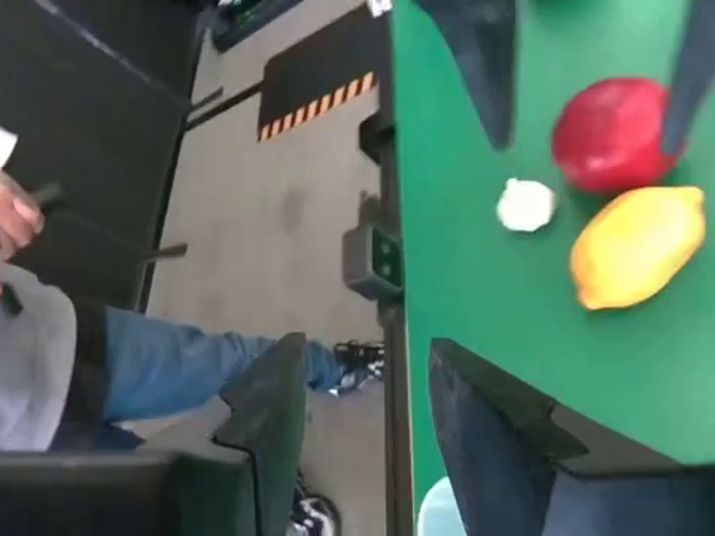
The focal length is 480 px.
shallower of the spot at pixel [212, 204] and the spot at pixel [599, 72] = spot at pixel [599, 72]
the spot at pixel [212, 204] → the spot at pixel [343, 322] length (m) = 0.98
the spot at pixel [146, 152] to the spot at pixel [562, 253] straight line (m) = 2.34
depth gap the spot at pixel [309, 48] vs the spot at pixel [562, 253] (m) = 1.82
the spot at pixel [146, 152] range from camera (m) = 2.28
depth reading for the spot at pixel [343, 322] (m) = 1.46
